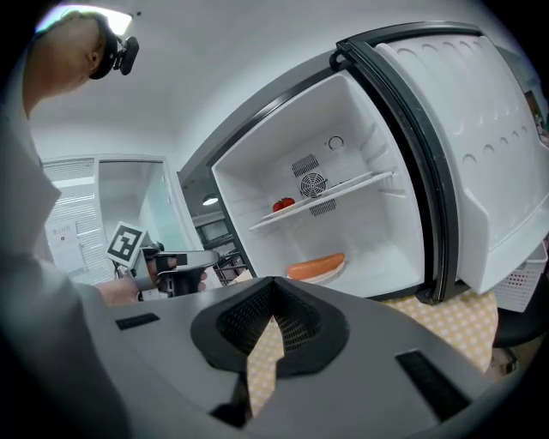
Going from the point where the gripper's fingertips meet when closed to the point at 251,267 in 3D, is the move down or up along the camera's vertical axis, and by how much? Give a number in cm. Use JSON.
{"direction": "down", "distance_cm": 7.2}

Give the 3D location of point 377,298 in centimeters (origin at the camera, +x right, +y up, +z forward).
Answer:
(19.1, -15.5, 18.4)

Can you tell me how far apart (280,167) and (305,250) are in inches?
11.60

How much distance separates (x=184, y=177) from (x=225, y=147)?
6.184ft

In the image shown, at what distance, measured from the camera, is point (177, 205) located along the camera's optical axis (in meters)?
1.36

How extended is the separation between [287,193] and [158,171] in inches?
75.35

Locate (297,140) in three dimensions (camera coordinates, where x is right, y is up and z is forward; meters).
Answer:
(0.057, 0.207, 0.316)

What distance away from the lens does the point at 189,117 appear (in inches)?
49.36

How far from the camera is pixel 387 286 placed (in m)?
0.18

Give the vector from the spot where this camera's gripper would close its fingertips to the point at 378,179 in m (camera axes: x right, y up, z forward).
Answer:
(0.185, 0.118, 0.079)

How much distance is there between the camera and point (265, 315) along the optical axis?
0.292 feet

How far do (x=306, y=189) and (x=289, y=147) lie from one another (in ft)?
0.45

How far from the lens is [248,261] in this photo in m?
0.31

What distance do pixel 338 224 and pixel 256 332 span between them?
358 mm

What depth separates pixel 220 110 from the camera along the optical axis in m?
1.04

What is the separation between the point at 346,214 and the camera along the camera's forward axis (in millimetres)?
351

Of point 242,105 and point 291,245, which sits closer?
point 291,245

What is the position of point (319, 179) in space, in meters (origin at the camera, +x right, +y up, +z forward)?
(0.128, 0.110, 0.362)

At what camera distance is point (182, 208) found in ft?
4.58

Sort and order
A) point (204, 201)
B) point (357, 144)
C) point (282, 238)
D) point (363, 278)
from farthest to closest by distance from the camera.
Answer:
1. point (204, 201)
2. point (282, 238)
3. point (357, 144)
4. point (363, 278)

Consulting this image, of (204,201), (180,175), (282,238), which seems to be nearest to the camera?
(282,238)

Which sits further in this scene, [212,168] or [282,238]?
[282,238]

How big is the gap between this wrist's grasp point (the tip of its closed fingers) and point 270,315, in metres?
0.03

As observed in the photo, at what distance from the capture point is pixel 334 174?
13.45 inches

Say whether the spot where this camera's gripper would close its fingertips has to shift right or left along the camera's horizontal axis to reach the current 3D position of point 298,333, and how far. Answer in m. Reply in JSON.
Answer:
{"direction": "right", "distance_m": 0.022}

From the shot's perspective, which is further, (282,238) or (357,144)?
(282,238)

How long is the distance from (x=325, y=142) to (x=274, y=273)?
15.86 inches
